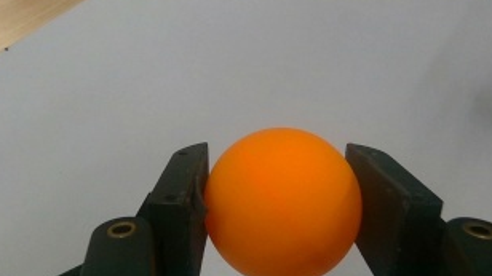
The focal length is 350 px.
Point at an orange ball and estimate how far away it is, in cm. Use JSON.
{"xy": [281, 195], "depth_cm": 8.3}
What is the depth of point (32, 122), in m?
0.248
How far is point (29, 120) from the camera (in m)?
0.249
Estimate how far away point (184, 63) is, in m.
0.292
